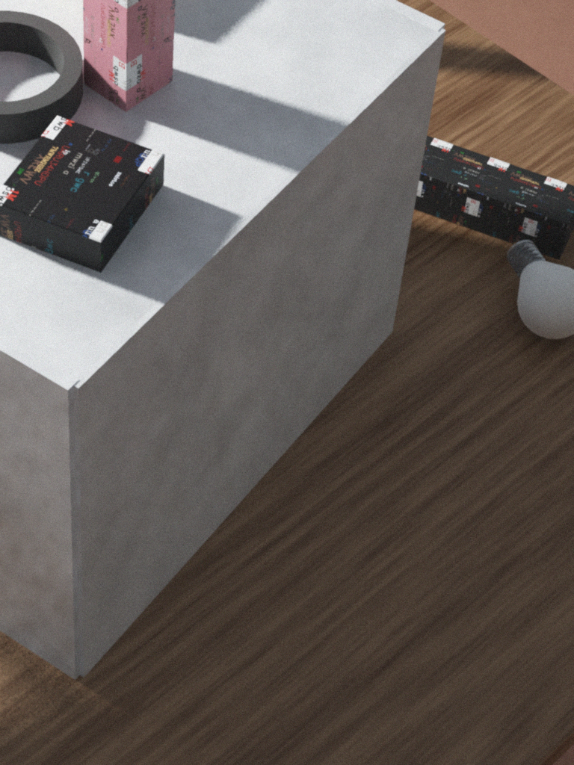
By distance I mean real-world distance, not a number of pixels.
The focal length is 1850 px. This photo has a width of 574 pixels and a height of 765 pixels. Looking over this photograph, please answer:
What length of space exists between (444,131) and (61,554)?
2.138 feet

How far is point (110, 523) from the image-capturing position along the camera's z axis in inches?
45.48

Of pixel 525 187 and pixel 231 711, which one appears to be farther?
pixel 525 187

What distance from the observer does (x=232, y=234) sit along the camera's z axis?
43.45 inches

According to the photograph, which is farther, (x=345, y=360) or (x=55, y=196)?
(x=345, y=360)

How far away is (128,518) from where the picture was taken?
1179 millimetres

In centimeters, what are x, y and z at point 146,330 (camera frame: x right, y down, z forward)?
(-8.1, -3.0, 105.9)

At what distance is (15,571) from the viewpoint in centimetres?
119.7

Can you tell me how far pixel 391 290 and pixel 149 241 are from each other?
364 mm

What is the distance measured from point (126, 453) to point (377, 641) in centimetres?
26.7

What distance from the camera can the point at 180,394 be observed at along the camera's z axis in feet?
3.779

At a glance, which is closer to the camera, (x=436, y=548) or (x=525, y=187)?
(x=436, y=548)

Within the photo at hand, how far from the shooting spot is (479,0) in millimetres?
2812

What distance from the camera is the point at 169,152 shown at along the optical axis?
1146mm

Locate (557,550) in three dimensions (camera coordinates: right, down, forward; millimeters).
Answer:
(197, 122, 1348)

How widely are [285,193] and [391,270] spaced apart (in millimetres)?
270

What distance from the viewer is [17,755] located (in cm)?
120.9
